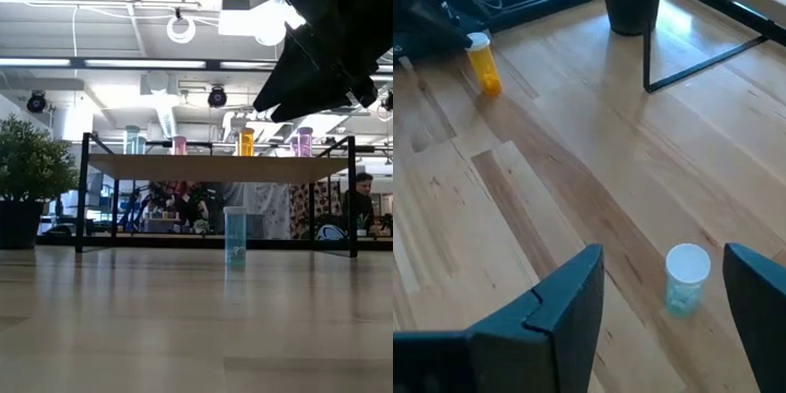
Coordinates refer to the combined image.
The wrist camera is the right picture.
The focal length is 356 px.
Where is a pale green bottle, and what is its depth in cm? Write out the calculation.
Location: (686, 277)
Edges: (667, 280), (706, 280)
Size in pixels = 706 - 667 = 39 px
Real size ≈ 2.3 cm
Depth = focal length × real size / size in pixels = 356 × 2.3 / 39 = 21.0 cm
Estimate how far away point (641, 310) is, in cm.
25.4
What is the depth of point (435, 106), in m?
0.404
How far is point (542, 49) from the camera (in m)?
0.474
